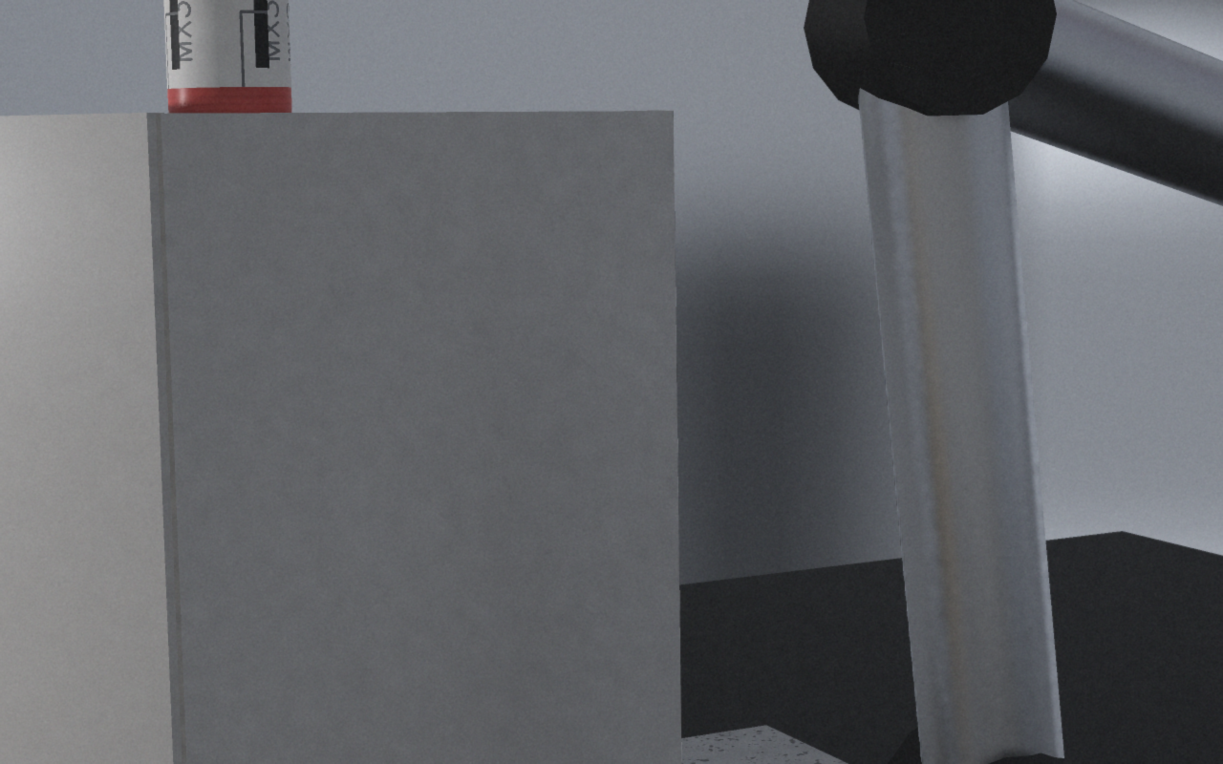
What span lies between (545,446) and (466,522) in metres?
0.09

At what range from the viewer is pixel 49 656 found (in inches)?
45.65

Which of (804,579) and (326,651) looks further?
(804,579)

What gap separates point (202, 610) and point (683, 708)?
13.765ft

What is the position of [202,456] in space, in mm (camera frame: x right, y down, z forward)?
(-211, 38, 1120)

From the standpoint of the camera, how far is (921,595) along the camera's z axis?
44.57 inches

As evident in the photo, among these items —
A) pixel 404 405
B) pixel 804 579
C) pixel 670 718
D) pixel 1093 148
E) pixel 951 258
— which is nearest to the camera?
pixel 951 258

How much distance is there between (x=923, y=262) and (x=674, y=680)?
0.54m

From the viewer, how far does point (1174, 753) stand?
4813 millimetres

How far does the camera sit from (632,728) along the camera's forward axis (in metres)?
1.50

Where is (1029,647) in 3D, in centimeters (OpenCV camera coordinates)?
(21.7, 13.8, 112.4)

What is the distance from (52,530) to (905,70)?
19.86 inches

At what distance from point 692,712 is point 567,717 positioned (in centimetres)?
383.0

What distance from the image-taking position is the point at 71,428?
3.714 feet

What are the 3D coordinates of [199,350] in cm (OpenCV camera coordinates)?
(-21.2, -1.6, 111.4)

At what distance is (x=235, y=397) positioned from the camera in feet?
3.74

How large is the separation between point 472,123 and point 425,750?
377 mm

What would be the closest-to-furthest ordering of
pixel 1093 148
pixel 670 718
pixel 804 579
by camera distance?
pixel 1093 148
pixel 670 718
pixel 804 579

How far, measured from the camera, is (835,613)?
245.44 inches

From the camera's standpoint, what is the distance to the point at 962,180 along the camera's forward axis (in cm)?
108.6

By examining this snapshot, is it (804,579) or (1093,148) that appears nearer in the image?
(1093,148)

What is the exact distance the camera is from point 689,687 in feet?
17.86

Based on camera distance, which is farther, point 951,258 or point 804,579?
point 804,579
